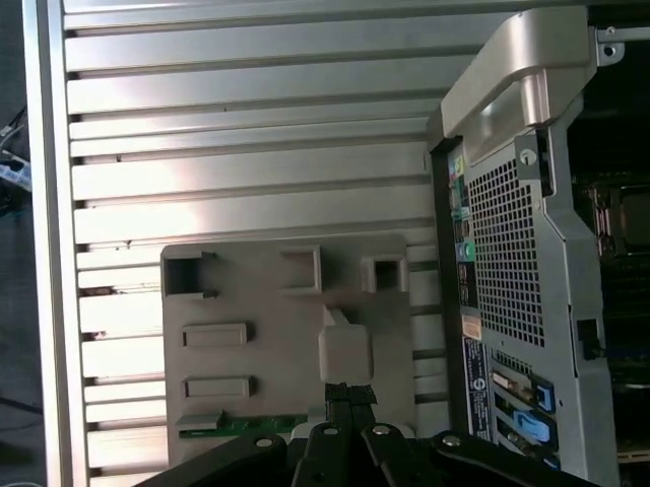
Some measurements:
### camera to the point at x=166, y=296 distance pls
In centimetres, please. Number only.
31.3

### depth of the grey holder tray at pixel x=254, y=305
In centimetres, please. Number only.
35.2

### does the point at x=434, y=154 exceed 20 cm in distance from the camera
Yes

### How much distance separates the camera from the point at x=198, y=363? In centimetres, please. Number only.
34.8

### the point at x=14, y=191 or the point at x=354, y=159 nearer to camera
point at x=354, y=159

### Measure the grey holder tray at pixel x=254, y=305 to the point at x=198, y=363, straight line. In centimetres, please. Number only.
6.9

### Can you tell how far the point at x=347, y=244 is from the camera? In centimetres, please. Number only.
35.7

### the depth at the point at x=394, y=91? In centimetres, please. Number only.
36.9

